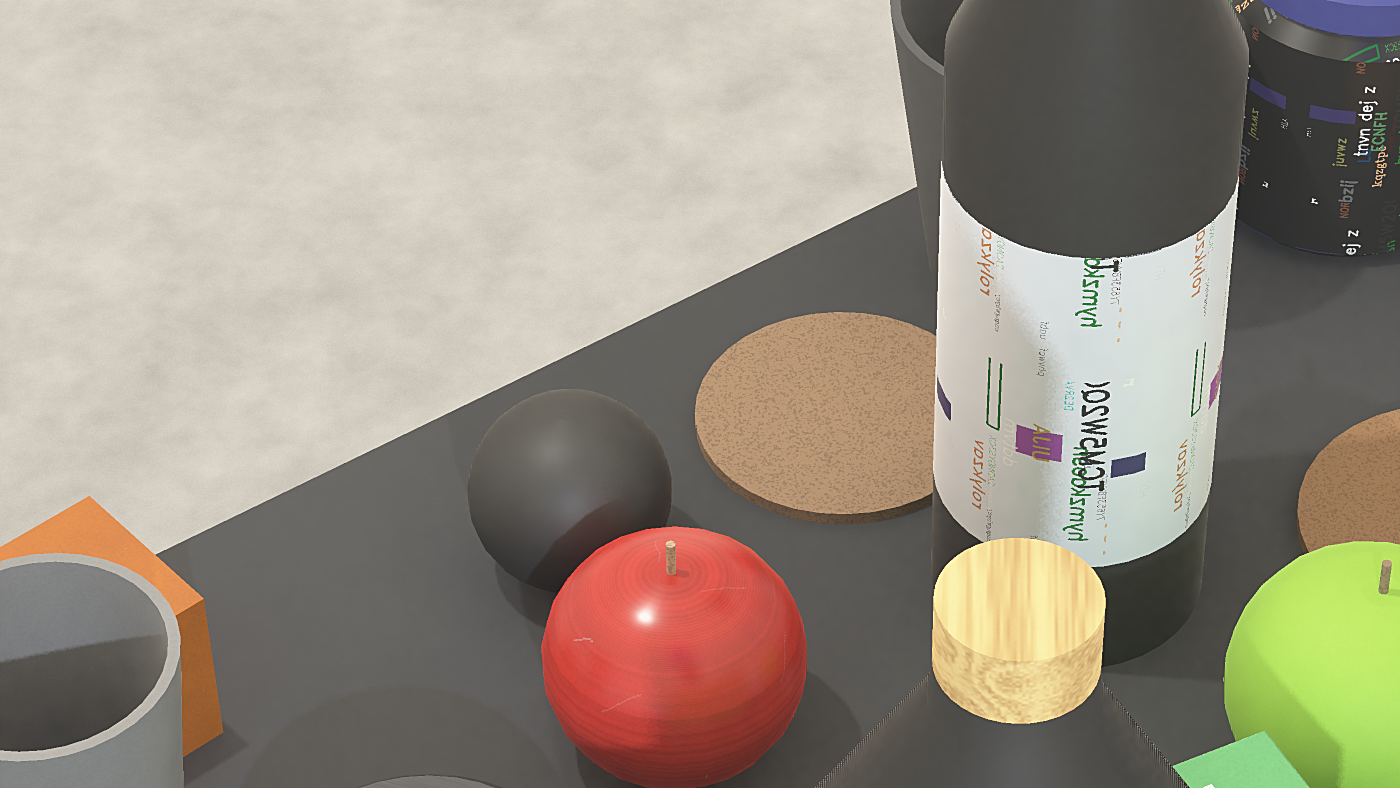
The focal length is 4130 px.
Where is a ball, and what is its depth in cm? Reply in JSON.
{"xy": [565, 483], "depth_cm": 111.9}
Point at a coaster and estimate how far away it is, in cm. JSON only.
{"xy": [824, 417], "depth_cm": 120.2}
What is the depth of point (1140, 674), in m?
1.131
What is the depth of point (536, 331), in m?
2.536
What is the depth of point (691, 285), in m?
2.564
